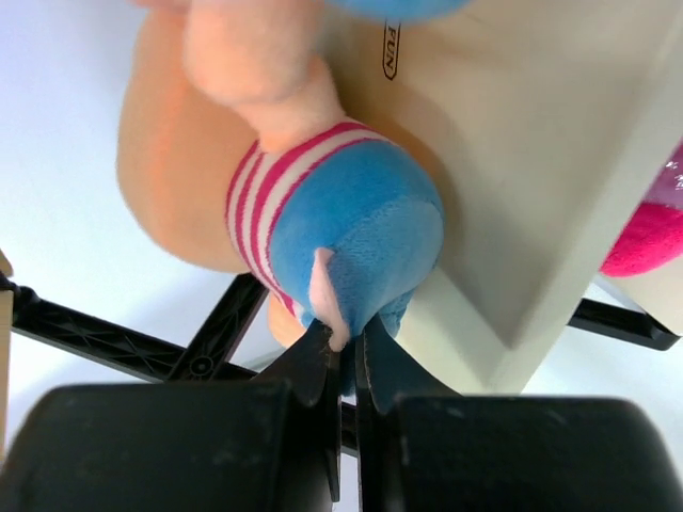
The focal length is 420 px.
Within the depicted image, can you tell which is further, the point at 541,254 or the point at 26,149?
the point at 26,149

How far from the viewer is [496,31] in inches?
3.78

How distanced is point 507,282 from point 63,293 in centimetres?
51.9

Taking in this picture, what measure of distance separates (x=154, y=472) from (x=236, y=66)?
8.8 centimetres

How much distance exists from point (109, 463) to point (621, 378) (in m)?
0.424

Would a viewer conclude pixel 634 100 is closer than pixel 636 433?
No

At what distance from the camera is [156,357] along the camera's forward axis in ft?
0.890

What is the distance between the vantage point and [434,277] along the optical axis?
5.93 inches

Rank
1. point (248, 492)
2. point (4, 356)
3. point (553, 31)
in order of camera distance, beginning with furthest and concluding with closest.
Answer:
1. point (4, 356)
2. point (553, 31)
3. point (248, 492)

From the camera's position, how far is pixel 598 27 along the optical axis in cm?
7.6

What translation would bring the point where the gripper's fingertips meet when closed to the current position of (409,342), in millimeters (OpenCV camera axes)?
(27, 19, 36)

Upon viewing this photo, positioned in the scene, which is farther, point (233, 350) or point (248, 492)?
point (233, 350)

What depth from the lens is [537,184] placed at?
0.324 feet

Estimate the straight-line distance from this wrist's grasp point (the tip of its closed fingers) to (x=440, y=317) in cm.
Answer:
3.5

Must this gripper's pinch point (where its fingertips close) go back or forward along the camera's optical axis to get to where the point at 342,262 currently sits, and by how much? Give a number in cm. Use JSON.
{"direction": "back", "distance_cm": 4.1}

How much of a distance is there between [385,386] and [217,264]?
11.1 cm

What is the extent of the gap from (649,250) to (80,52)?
0.440m

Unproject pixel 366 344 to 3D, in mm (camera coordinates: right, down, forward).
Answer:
(5, 21, 100)

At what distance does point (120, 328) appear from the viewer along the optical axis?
28.2cm

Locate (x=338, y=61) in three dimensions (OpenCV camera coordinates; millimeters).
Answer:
(-3, -77, 164)

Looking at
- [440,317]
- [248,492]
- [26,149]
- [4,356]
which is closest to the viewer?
[248,492]

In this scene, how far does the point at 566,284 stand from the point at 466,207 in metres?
0.035

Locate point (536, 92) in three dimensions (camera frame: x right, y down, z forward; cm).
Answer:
(4.2, -3.7, 9.2)

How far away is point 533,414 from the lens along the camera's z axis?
0.032 m

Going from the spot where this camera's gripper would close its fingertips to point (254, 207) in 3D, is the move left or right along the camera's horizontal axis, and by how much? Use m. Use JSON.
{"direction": "left", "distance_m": 0.029}

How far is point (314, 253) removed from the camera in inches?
4.28

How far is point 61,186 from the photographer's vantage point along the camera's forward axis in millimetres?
406
